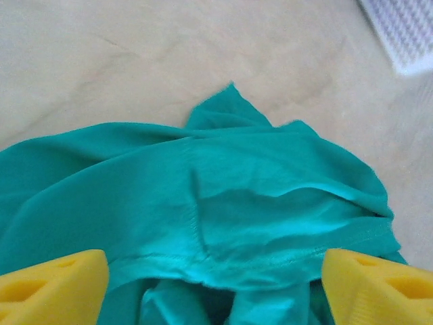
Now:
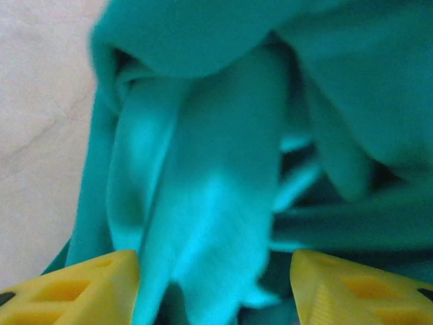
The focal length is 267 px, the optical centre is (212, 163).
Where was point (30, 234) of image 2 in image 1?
hidden
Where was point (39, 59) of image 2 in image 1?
[41, 30]
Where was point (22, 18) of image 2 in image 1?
out of view
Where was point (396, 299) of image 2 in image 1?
on the gripper
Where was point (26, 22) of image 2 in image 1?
out of view
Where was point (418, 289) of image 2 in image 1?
on the gripper
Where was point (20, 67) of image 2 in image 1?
[18, 38]
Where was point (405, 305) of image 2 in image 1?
on the gripper
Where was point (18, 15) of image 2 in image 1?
out of view
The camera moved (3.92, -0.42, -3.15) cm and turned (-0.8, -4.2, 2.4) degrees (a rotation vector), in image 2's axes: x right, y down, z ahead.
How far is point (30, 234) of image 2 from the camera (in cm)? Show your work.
Match in image 1: hidden, so can't triangulate
Estimated depth ≈ 20.8 cm
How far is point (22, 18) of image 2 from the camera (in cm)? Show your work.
Match in image 1: out of view, so can't triangulate
Estimated depth ≈ 25.6 cm
